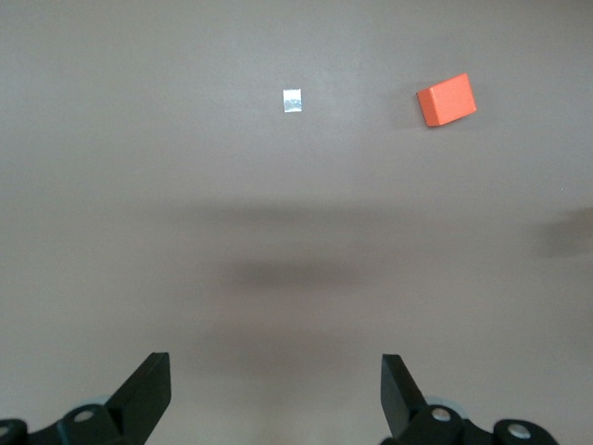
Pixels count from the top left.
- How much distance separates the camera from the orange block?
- 44.8 centimetres
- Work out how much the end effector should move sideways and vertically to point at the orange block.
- Right: 19.6 centimetres, up: 19.3 centimetres
